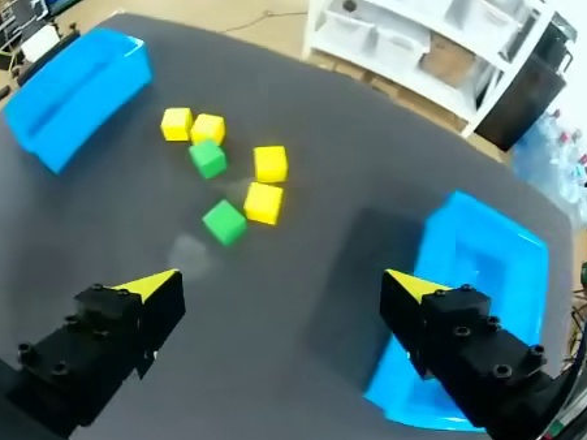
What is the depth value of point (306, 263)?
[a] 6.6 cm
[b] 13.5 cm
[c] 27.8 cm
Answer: [c]
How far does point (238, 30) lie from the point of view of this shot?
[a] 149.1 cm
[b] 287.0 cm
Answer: [a]
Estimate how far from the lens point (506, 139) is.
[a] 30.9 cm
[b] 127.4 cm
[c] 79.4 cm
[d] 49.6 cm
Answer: [b]
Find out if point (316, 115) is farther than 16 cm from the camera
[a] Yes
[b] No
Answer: [a]
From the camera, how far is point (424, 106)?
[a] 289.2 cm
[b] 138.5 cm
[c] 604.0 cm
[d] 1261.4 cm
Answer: [b]
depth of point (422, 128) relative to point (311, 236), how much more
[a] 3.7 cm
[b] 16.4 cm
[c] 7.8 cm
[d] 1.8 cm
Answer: [c]
